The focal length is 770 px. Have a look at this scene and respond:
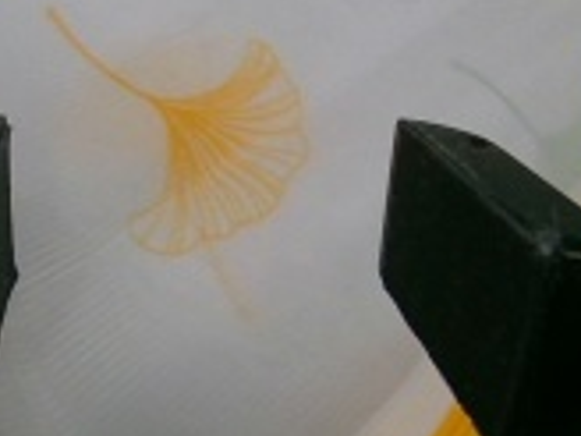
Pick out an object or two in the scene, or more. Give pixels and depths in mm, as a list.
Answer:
- bag (224, 62): 175 mm

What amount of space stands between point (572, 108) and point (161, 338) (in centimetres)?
13.6

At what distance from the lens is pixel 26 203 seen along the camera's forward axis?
0.470ft

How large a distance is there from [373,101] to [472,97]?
31 mm

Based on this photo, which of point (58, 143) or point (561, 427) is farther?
point (58, 143)

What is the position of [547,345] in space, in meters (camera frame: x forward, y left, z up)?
(0.081, -0.023, -0.012)

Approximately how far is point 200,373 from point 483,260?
8.1 centimetres

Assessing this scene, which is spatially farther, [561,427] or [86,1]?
[86,1]

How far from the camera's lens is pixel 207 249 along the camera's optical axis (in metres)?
0.161

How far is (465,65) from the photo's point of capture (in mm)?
211

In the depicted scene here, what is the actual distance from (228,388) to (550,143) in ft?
0.372

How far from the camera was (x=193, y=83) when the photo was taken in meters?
0.169

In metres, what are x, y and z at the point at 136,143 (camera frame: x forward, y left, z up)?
(0.158, 0.032, 0.016)

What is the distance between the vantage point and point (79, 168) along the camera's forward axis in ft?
0.494

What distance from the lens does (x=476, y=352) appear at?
0.290 feet

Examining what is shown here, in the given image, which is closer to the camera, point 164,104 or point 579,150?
point 164,104

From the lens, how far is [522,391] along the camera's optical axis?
82 mm

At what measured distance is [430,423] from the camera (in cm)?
17.8
